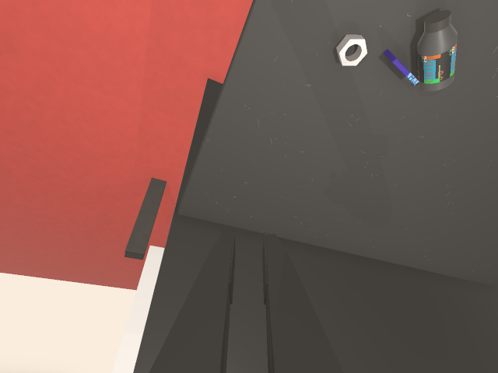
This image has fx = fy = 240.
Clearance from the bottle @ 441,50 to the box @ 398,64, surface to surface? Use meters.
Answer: 0.006
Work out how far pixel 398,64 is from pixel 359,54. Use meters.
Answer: 0.061
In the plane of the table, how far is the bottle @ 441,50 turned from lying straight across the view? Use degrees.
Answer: 61
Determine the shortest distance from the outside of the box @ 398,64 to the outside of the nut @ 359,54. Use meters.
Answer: 0.035
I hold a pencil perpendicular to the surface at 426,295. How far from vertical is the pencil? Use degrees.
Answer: 90
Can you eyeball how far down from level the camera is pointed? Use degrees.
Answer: 41
